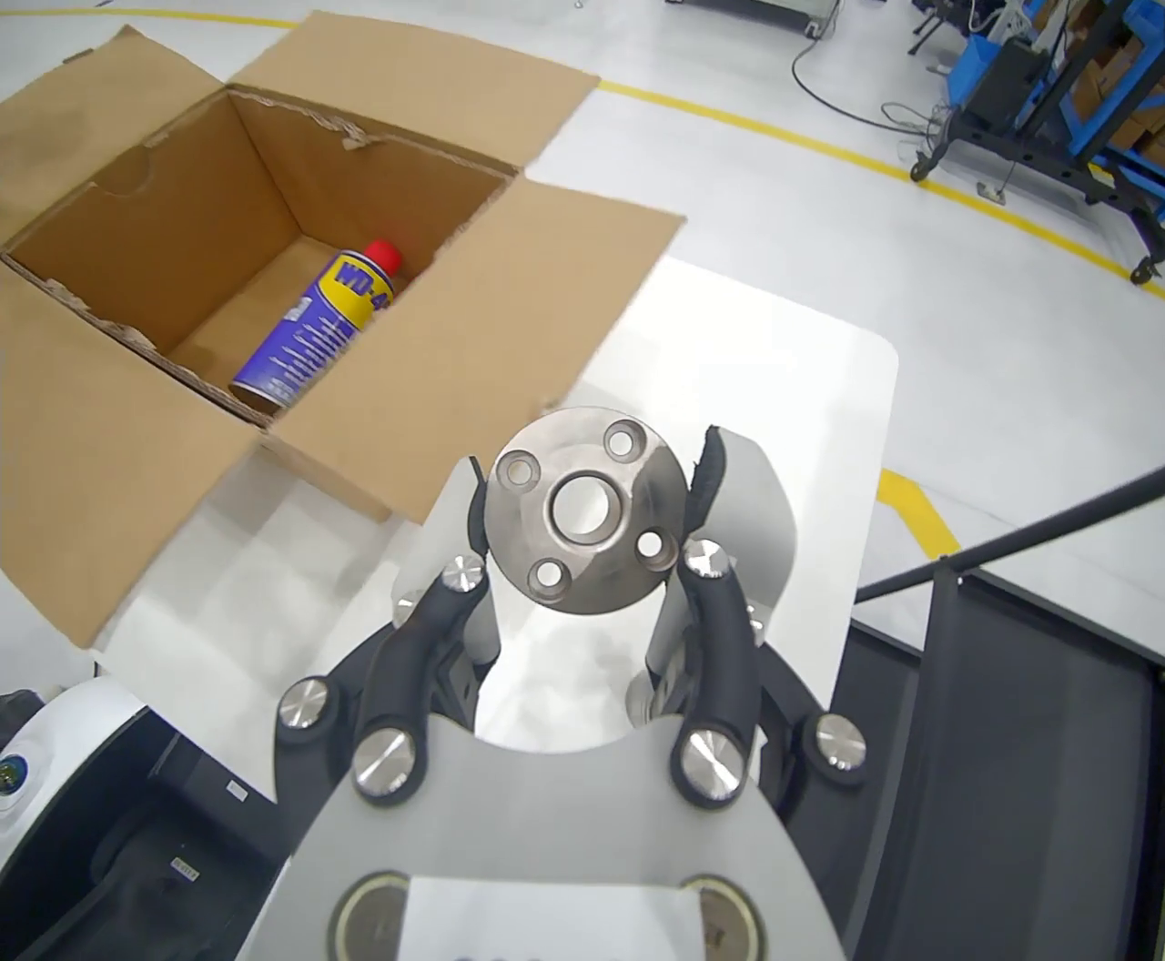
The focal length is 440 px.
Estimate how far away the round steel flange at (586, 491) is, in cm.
11.1
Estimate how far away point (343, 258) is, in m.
0.379
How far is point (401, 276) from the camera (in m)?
0.444
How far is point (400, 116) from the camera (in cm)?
31.0
